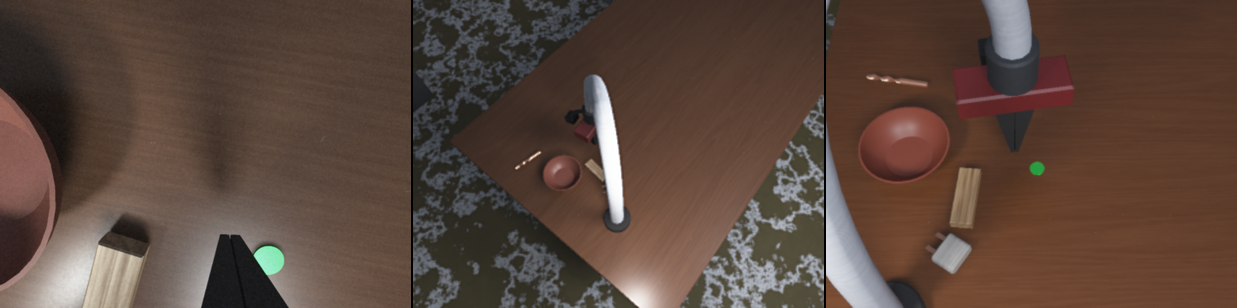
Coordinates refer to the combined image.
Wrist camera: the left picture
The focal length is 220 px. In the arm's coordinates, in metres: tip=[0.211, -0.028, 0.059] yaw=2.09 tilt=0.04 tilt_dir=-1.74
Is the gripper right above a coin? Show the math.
Coin: at (269, 259)
Going straight down, the gripper lands at: (226, 223)
Error right in the image ≈ 0.031 m
Error up in the image ≈ -0.024 m
Image right, in the arm's axes = (cos(yaw), sin(yaw)) = (cos(2.09), sin(2.09)) = (-0.496, 0.868)
Image up, in the arm's axes = (-sin(yaw), cos(yaw)) = (-0.868, -0.496)
Move = error right × image right + error up × image up = 0.031 × (-0.496, 0.868) + (-0.024) × (-0.868, -0.496) = (0.005, 0.039) m
Goal = tip + move = (0.211, -0.028) + (0.005, 0.039) = (0.216, 0.011) m
Length of the move = √(0.005² + 0.039²) = 0.039 m
Lined up (within 0.02 m)? 0.039 ≥ 0.02, so no
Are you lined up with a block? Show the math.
Block: at (116, 272)
Going straight down, the gripper lands at: (226, 223)
Error right in the image ≈ -0.070 m
Error up in the image ≈ -0.029 m
Image right, in the arm's axes = (cos(yaw), sin(yaw)) = (cos(2.09), sin(2.09)) = (-0.496, 0.868)
Image up, in the arm's axes = (-sin(yaw), cos(yaw)) = (-0.868, -0.496)
Move = error right × image right + error up × image up = -0.070 × (-0.496, 0.868) + (-0.029) × (-0.868, -0.496) = (0.060, -0.046) m
Goal = tip + move = (0.211, -0.028) + (0.060, -0.046) = (0.271, -0.074) m
Length of the move = √(0.060² + (-0.046)²) = 0.076 m
Lined up (within 0.02 m)? 0.076 ≥ 0.02, so no
